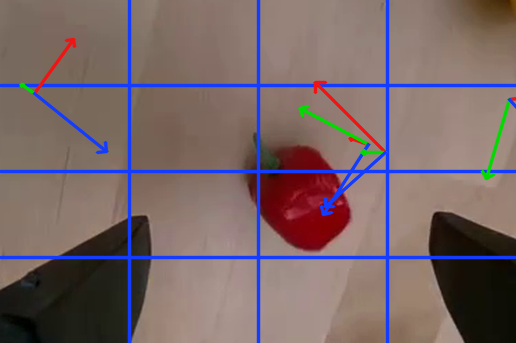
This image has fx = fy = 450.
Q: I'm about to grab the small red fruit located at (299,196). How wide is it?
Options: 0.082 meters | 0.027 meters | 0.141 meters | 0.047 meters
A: 0.027 meters
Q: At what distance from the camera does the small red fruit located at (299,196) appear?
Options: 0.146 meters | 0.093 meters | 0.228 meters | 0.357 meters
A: 0.146 meters
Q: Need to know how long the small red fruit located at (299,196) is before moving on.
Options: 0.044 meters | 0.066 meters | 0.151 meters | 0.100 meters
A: 0.044 meters
